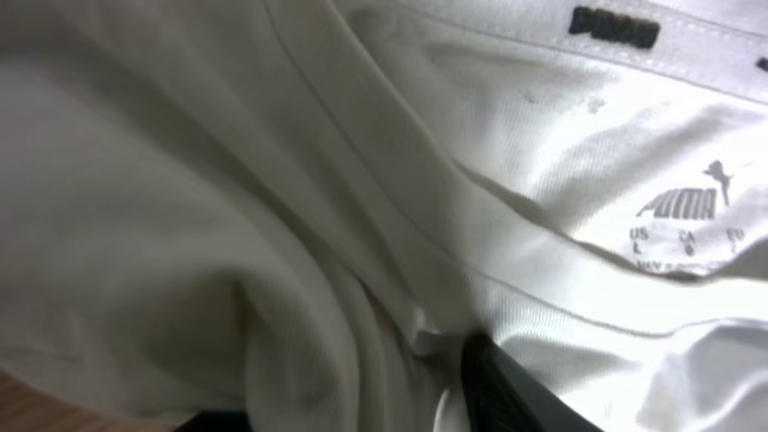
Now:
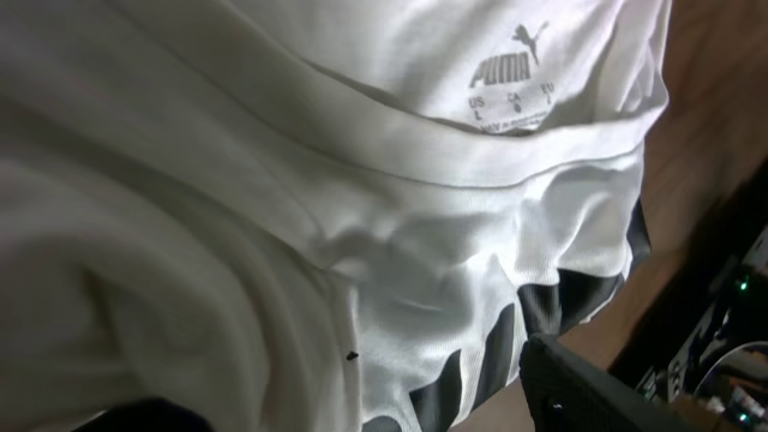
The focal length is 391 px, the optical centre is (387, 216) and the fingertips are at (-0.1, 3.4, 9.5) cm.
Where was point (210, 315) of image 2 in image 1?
[332, 380]
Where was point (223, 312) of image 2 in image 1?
[342, 381]
